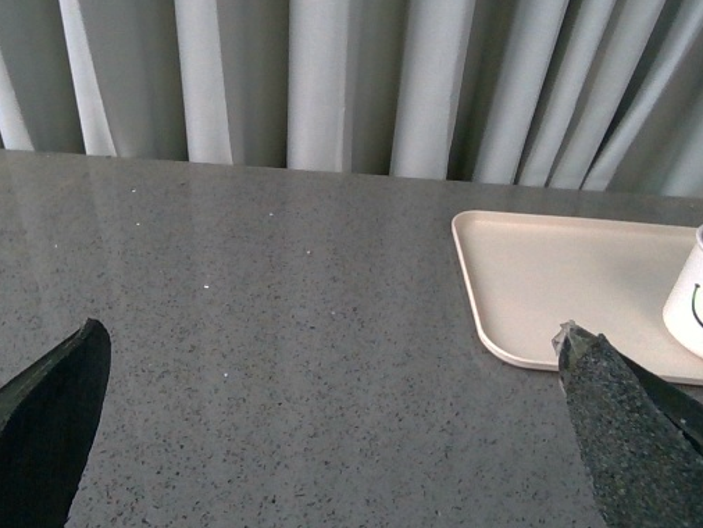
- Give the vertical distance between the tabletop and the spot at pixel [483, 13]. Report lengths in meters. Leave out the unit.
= 0.193
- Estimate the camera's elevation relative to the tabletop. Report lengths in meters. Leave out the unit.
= 0.309
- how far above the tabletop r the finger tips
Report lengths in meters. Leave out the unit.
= 0.237
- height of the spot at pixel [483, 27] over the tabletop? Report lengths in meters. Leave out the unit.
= 0.177
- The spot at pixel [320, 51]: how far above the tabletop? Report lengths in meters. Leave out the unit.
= 0.152
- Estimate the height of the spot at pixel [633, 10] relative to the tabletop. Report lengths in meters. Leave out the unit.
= 0.210
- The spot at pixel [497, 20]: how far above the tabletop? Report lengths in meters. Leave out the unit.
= 0.186
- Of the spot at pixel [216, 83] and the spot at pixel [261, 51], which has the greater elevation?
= spot at pixel [261, 51]
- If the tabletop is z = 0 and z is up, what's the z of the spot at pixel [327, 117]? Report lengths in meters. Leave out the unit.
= 0.073
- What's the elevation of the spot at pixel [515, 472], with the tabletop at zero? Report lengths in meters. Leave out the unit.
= 0.000
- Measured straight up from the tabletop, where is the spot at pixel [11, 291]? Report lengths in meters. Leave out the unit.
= 0.000
